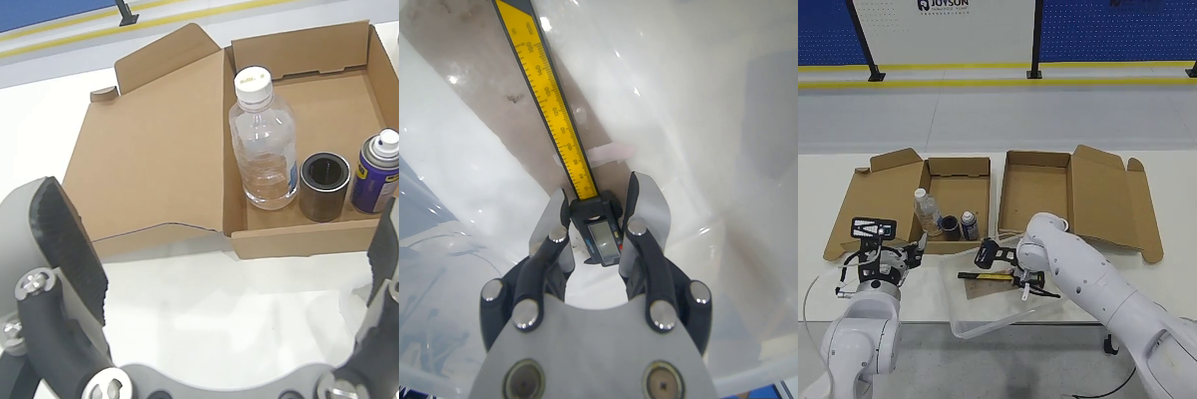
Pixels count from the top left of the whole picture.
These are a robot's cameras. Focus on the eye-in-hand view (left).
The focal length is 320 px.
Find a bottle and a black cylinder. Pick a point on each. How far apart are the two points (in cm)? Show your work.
Bottle: pixel (264, 149), depth: about 30.7 cm
Black cylinder: pixel (324, 185), depth: about 31.7 cm
Gap across the image: about 7.0 cm
Depth gap = 31.7 - 30.7 = 1.0 cm
Straight-line distance = sqrt(gap across the image^2 + depth gap^2) = sqrt(7.0^2 + 1.0^2) = 7.1 cm
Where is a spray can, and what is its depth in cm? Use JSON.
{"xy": [378, 173], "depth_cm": 29.6}
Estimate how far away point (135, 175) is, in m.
0.419
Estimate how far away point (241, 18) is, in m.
2.125
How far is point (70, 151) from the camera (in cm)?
52.1
